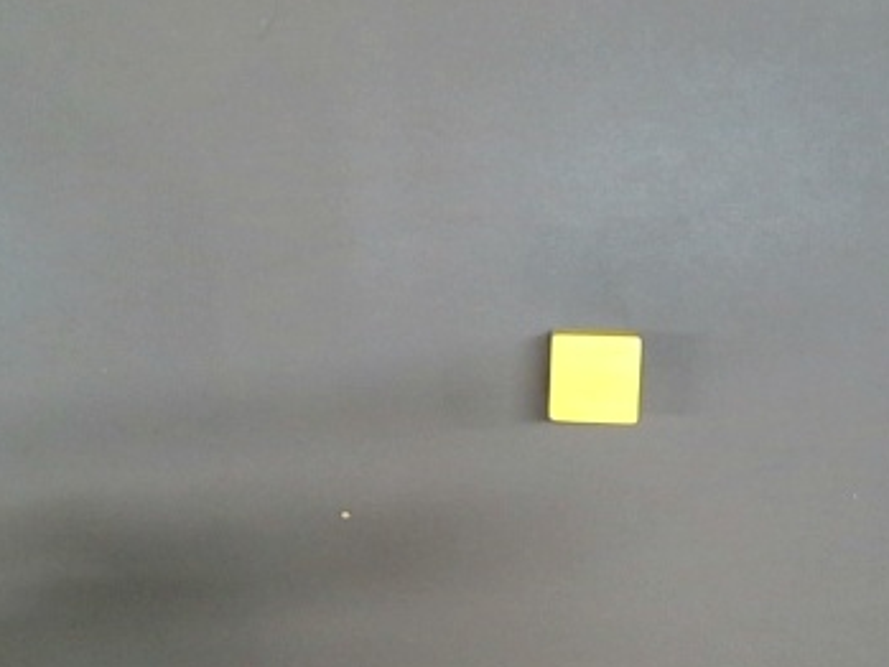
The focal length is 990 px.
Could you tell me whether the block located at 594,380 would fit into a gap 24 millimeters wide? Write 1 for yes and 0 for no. 0
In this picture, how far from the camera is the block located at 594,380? ~546 millimeters.
